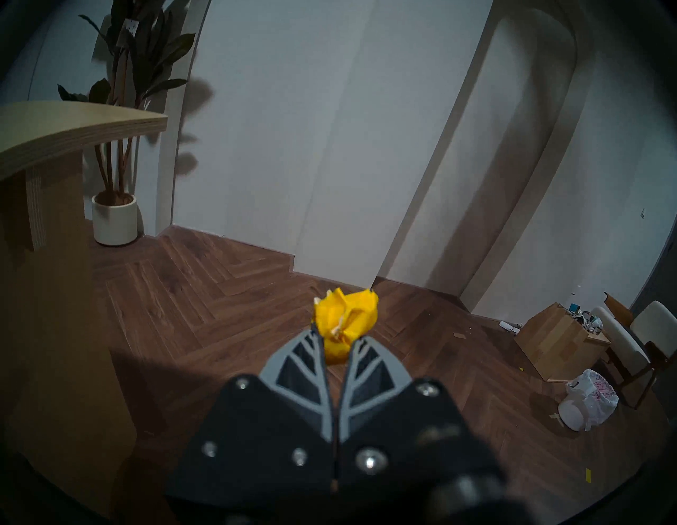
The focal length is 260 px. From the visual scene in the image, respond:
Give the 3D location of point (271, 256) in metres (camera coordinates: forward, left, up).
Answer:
(1.554, 0.385, 0.038)

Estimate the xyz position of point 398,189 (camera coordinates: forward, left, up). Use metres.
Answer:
(1.314, -0.327, 0.378)

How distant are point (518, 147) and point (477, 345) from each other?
1235 mm

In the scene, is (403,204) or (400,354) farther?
(403,204)

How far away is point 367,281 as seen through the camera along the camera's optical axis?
5.165ft

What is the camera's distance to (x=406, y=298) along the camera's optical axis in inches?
64.64

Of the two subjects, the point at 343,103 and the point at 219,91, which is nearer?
the point at 343,103

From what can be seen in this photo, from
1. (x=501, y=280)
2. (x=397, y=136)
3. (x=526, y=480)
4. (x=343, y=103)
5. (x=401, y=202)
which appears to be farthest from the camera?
(x=501, y=280)

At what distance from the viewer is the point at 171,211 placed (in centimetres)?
143.9

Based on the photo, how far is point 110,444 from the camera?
397 mm

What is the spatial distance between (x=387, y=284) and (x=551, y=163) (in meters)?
1.279

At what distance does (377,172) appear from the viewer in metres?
1.266

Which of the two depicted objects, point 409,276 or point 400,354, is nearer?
point 400,354

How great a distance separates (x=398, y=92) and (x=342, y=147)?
35.5cm

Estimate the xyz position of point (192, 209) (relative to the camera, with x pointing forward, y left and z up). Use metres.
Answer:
(1.476, 0.848, 0.316)

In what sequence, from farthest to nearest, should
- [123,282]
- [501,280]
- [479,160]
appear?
[501,280], [479,160], [123,282]

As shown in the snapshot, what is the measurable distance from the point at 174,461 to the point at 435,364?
43.08 inches

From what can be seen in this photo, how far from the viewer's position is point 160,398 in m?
0.664

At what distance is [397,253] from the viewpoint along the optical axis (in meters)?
1.722

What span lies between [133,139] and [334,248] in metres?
1.168

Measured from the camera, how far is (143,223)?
1288 mm

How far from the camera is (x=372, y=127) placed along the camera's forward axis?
1.165 meters

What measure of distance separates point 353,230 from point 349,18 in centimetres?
106.7
